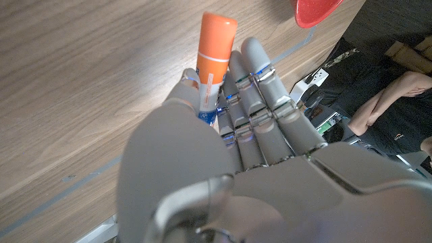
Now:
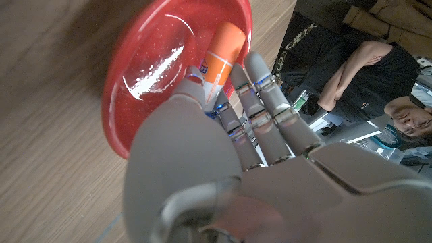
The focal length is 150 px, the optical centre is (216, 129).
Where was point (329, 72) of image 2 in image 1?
[365, 97]
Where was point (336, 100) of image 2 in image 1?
[368, 126]
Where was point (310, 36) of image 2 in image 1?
[351, 59]
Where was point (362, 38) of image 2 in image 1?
[405, 70]
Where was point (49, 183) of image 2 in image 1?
out of view
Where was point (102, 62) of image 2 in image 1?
out of view
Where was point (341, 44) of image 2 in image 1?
[381, 72]
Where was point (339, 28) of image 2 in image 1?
[380, 60]
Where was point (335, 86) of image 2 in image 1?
[369, 111]
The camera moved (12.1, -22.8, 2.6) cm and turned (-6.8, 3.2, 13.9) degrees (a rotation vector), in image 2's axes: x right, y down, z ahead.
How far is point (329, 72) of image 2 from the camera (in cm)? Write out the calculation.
Same point in image 1: (365, 97)
Lens distortion: small, but non-square pixels can throw off triangulation
Depth by eye: about 111.4 cm
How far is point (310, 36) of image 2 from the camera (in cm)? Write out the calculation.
Same point in image 1: (351, 59)
Lens distortion: small, but non-square pixels can throw off triangulation
Depth by eye: about 110.6 cm
